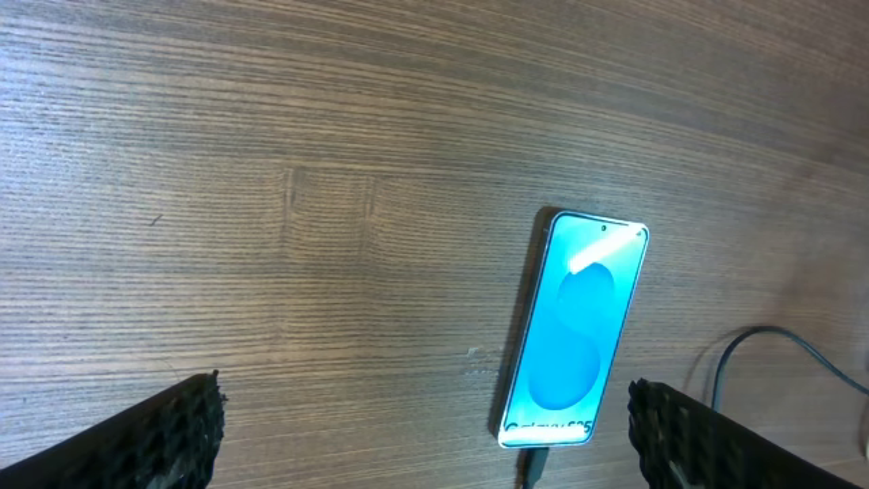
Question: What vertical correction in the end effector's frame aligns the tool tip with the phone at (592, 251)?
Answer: down 42 millimeters

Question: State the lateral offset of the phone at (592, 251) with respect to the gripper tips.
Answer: right 91 millimeters

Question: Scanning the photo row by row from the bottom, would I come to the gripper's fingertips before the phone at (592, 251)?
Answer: yes

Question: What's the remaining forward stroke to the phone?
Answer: approx. 154 millimeters

